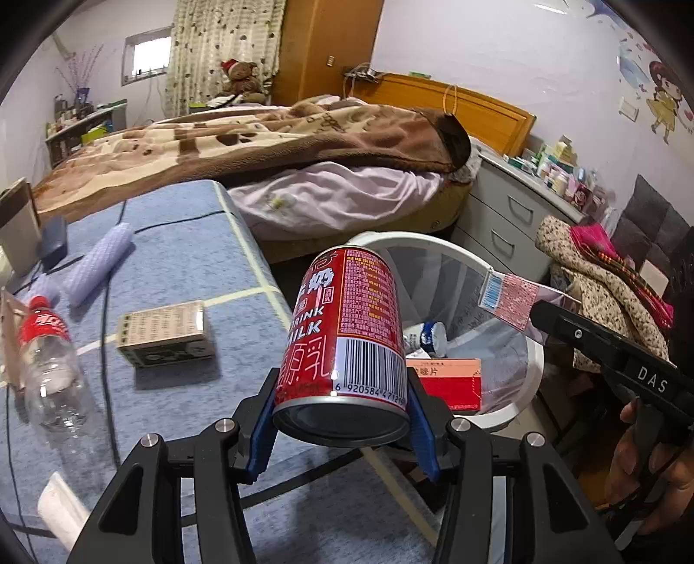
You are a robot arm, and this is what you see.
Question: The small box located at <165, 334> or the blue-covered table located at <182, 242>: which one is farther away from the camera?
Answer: The blue-covered table.

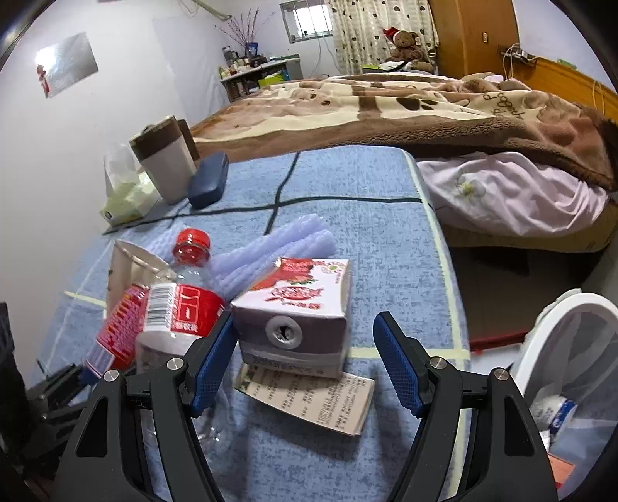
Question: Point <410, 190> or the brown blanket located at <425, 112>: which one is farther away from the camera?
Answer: The brown blanket located at <425, 112>.

